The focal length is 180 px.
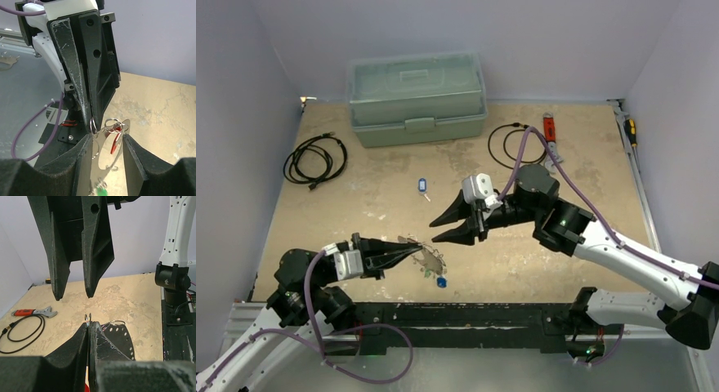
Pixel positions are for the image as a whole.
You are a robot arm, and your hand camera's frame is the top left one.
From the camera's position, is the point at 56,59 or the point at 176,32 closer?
the point at 56,59

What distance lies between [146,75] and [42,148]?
481mm

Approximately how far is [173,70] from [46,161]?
1.813 feet

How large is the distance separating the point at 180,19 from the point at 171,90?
248 millimetres

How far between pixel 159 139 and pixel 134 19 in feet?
1.294

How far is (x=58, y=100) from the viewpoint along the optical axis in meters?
0.584

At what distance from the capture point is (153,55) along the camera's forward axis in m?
0.656

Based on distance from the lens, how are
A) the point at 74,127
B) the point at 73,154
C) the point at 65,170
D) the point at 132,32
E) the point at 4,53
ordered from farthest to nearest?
the point at 4,53
the point at 132,32
the point at 74,127
the point at 73,154
the point at 65,170

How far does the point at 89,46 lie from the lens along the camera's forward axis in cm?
19.2

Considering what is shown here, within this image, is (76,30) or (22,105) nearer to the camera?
(76,30)

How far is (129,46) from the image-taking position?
65.3 centimetres

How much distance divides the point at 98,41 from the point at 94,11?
36 millimetres

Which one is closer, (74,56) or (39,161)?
(74,56)

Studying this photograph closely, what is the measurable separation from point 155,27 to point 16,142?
21.69 inches

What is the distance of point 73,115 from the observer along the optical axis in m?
0.515

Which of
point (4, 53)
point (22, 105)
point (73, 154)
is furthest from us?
point (4, 53)

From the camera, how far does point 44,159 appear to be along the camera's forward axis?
455 mm

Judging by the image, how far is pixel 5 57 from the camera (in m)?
0.725

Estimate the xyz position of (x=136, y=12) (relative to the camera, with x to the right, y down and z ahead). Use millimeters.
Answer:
(125, -277, 567)

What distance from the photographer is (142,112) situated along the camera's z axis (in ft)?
1.892

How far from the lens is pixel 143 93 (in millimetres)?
636

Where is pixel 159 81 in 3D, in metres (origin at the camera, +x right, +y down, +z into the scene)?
(0.245, -0.066, 0.687)

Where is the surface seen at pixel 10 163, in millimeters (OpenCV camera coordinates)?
(-17, 13, 36)
